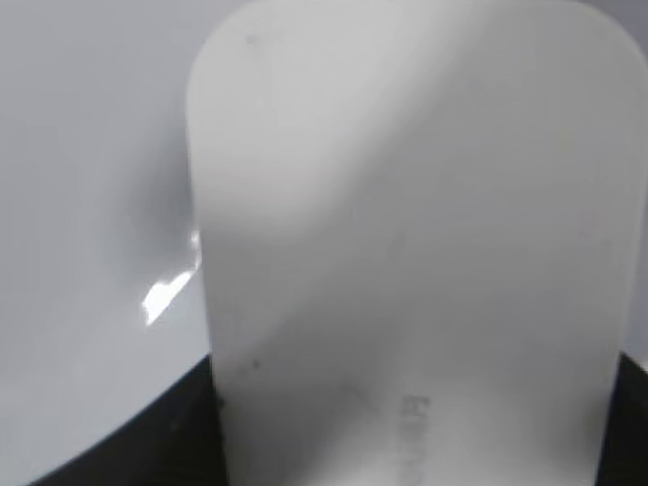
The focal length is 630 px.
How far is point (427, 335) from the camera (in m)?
0.093
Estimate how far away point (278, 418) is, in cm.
10.0
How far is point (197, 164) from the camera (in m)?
0.085
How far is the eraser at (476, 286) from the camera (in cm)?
9.0
